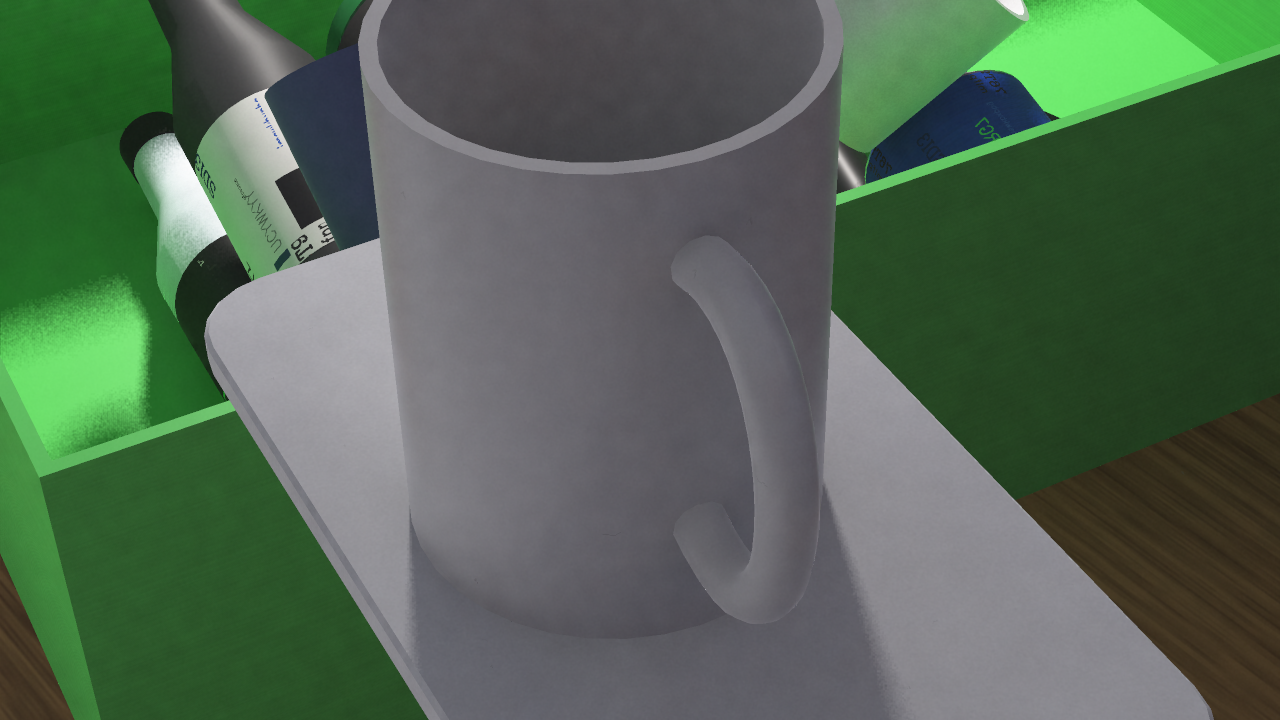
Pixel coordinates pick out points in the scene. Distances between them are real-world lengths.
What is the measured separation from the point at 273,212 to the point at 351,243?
8.2 cm

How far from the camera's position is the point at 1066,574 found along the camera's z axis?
42.1 centimetres

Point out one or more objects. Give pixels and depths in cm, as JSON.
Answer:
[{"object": "mug", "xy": [608, 298], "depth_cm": 36.1}]

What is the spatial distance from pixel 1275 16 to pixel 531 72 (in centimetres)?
70.4

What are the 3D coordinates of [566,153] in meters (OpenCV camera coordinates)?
(-0.014, -0.038, 0.433)

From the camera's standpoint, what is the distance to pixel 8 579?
0.857 m

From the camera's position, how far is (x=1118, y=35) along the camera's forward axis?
1.114 m

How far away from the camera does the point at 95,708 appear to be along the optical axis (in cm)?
72.1

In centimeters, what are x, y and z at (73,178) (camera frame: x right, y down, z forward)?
(-25.2, -8.1, 104.1)

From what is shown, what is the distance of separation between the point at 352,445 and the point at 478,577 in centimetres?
5.1

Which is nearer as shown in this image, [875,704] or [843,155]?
[875,704]

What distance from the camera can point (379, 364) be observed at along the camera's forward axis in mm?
469

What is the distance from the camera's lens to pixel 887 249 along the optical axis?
76.3 centimetres

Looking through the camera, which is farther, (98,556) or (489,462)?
(98,556)

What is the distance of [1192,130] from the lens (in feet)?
2.631

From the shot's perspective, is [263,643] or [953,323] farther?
[953,323]

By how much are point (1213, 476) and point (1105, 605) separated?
0.491 m

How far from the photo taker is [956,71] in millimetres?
860
